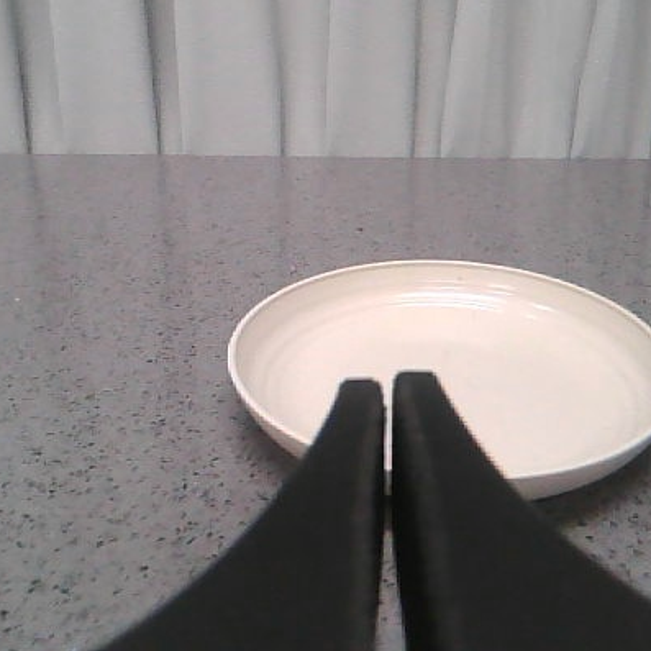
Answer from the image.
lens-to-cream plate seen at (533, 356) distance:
401 mm
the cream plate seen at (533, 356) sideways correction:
right 78 mm
